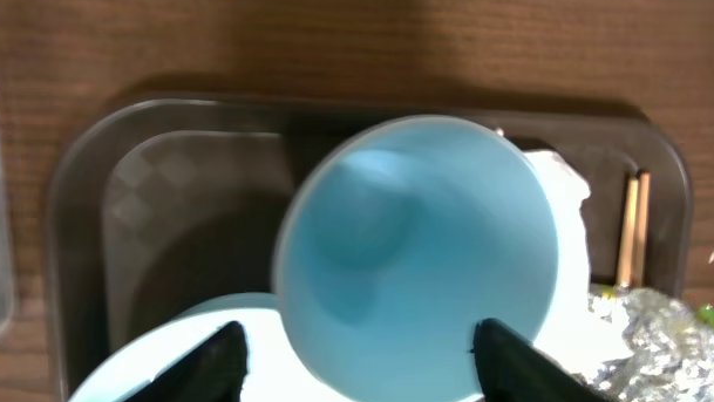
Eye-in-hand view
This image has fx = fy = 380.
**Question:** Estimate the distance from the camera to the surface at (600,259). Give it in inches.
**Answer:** 8.1

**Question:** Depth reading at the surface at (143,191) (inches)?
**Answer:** 6.1

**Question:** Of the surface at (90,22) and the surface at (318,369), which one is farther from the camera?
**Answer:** surface at (90,22)

